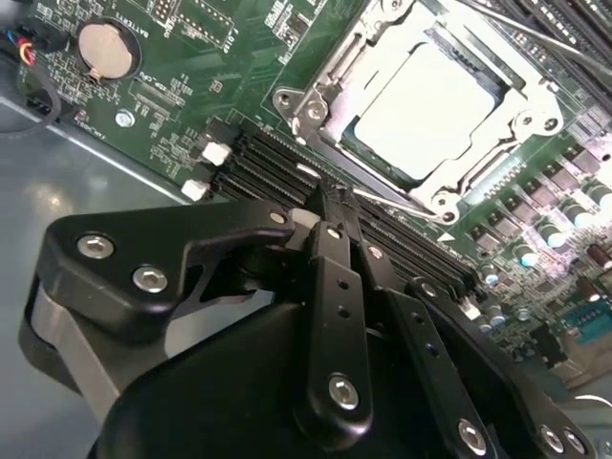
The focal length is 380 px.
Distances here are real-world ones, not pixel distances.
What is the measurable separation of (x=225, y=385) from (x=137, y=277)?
0.083 feet

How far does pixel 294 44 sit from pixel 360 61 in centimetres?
2.6

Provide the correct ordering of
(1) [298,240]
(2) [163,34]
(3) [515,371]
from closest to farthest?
1. (3) [515,371]
2. (1) [298,240]
3. (2) [163,34]

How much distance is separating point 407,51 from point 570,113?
7.3cm

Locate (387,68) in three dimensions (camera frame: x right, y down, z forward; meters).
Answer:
(0.031, -0.058, 0.139)

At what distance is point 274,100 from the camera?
0.154 metres

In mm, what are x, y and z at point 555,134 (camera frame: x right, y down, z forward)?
(104, -39, 156)

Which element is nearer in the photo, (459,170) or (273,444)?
(273,444)

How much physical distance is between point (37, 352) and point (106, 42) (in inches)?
4.55

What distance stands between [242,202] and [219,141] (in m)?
0.052

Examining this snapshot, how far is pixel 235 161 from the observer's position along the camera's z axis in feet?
0.527

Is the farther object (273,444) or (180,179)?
(180,179)

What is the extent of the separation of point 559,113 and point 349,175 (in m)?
0.087

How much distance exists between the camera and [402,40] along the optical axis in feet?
0.437

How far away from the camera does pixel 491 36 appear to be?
0.136m

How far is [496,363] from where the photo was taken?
9.4cm

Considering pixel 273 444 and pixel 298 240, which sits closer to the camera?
pixel 273 444

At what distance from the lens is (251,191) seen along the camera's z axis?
0.176 metres

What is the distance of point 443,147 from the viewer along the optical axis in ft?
0.507

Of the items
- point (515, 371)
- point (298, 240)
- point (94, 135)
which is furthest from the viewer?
point (94, 135)

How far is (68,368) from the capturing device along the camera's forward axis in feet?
0.231

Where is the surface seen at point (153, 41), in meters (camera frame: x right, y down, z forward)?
(-0.058, -0.072, 0.144)

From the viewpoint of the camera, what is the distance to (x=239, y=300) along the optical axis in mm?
107
